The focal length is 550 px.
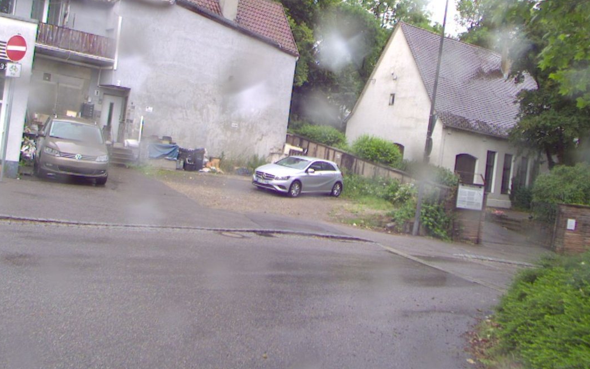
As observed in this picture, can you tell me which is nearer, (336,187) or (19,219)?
(19,219)

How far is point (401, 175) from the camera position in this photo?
22081 mm

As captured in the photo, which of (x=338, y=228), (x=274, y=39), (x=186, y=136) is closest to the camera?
(x=338, y=228)

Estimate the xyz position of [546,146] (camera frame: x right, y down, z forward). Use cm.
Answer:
(1359, -196, 3002)

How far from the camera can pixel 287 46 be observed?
2849 cm

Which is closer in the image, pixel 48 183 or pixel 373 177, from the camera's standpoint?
pixel 48 183

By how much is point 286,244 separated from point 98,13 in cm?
1796

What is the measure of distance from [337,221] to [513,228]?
34.5ft

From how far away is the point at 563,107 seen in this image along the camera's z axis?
29741 millimetres

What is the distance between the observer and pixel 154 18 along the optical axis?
2473 cm

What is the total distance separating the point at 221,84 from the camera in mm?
26655

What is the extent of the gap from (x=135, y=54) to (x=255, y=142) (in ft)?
23.5

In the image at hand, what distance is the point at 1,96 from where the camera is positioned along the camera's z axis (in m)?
13.7

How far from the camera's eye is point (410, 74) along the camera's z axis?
32885 millimetres

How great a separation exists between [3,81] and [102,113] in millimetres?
11714

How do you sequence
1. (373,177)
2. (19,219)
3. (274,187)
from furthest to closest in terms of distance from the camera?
(373,177) > (274,187) > (19,219)

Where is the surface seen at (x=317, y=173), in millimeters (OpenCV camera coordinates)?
(856, -389, 20980)

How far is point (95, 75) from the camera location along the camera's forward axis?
2481 cm

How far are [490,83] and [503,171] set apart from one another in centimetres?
616

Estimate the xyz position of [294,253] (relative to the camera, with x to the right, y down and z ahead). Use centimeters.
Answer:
(-1, 123, 1032)

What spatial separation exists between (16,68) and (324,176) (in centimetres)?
1199

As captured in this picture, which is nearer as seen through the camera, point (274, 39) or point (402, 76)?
point (274, 39)

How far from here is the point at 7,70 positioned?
40.0ft
